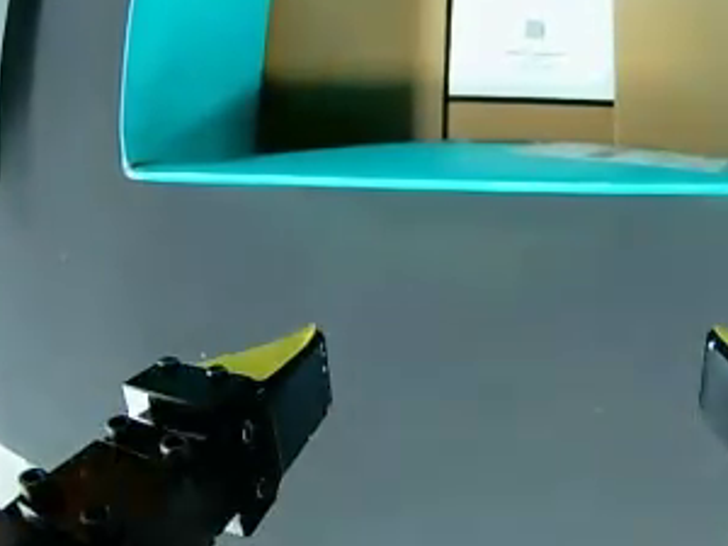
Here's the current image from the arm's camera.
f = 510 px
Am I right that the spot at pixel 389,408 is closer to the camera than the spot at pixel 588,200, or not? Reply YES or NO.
NO
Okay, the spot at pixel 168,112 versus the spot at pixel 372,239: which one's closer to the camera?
the spot at pixel 168,112
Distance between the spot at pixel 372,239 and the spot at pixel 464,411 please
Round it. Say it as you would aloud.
fifteen centimetres
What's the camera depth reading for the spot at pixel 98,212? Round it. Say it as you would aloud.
forty-four centimetres
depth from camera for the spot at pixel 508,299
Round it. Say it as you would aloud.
thirty-five centimetres
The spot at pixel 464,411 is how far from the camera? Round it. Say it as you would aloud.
thirty-eight centimetres
